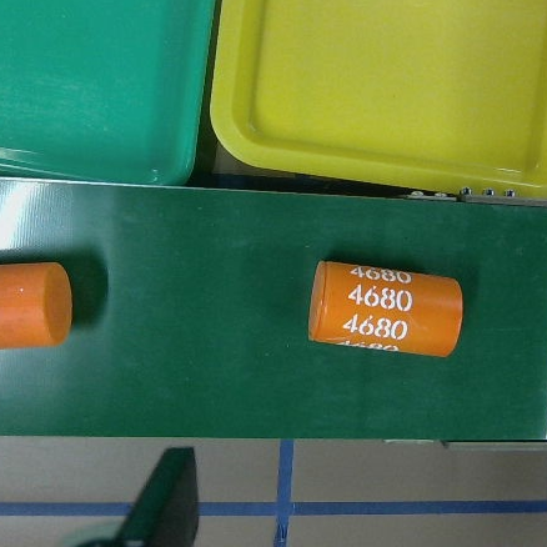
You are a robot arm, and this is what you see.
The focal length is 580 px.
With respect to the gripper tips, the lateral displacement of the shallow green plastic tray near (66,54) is 18.5 centimeters left.
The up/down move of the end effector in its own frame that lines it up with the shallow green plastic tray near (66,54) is 16.0 centimeters up.
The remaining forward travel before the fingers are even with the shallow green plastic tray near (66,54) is 24.5 centimeters.
